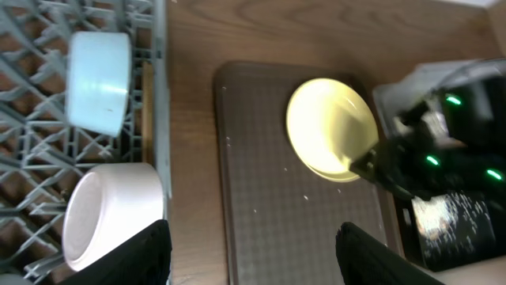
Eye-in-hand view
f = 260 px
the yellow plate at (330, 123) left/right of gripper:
right
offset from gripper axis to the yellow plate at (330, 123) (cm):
right: 14 / down: 10
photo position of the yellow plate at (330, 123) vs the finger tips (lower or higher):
higher
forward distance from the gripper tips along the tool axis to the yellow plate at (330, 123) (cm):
37
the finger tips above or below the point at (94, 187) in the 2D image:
below
